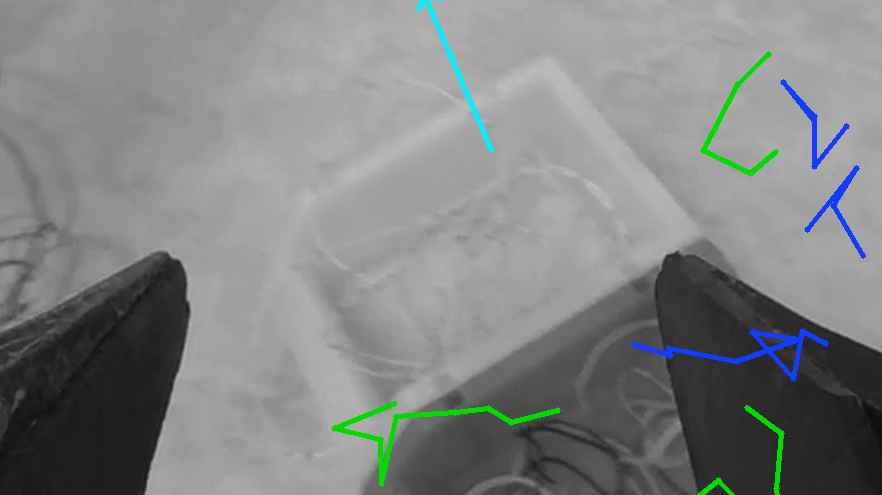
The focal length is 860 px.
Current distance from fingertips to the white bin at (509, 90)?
27.3 cm.
